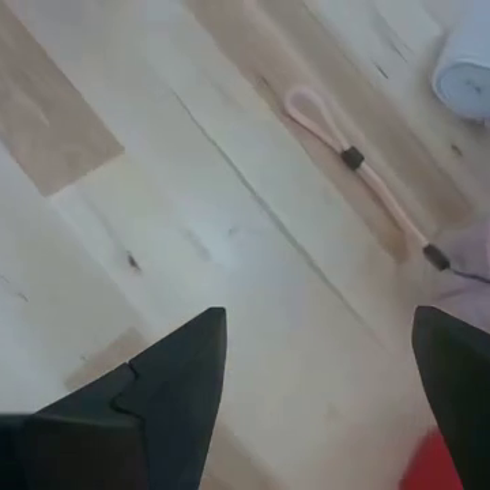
the roll along-axis offset from fingertips (metres):
0.22
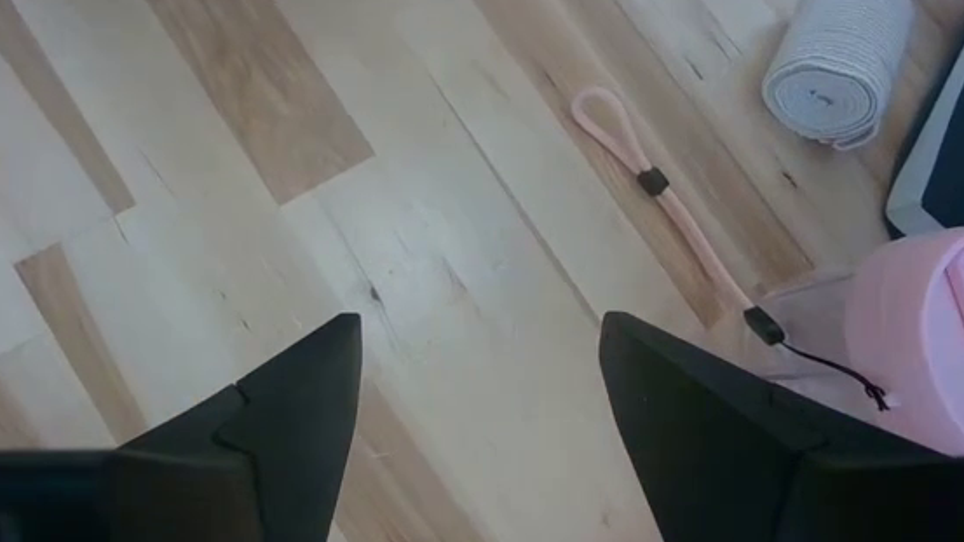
the roll along-axis offset from fingertips (metres):
0.20
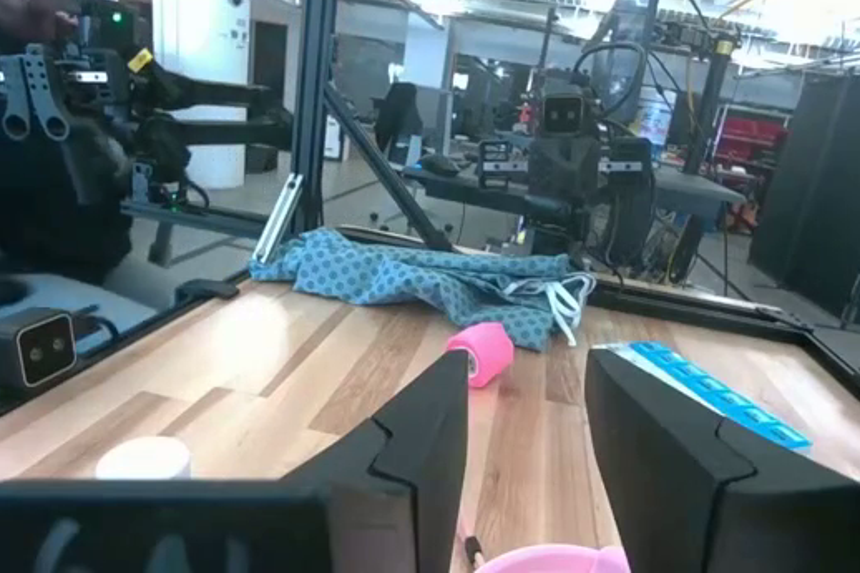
the bandage roll at (487,346) along-axis offset from fingertips (metres):
0.35
